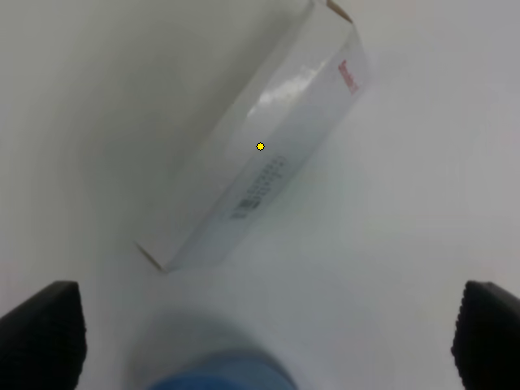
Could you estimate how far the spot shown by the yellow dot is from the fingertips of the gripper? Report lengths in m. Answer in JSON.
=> {"estimate_m": 0.120}
